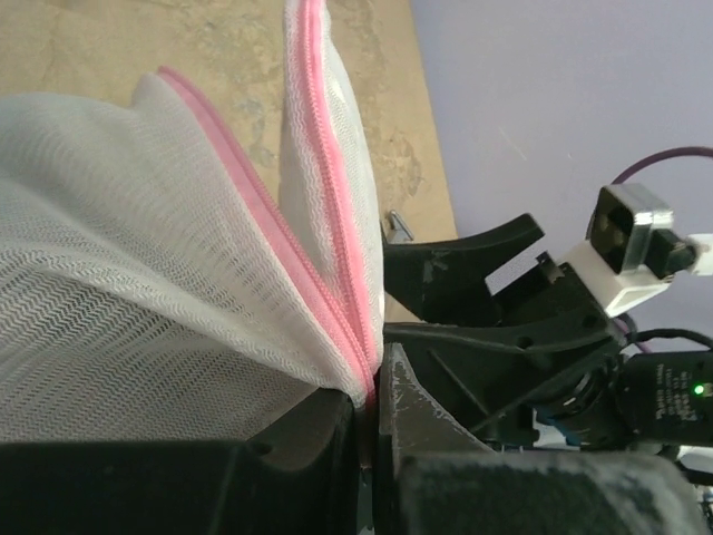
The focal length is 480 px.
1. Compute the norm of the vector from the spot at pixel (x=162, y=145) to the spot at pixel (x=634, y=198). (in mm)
~235 millimetres
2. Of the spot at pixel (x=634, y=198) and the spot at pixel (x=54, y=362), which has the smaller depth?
the spot at pixel (x=54, y=362)
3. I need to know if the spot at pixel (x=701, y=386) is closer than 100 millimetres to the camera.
no
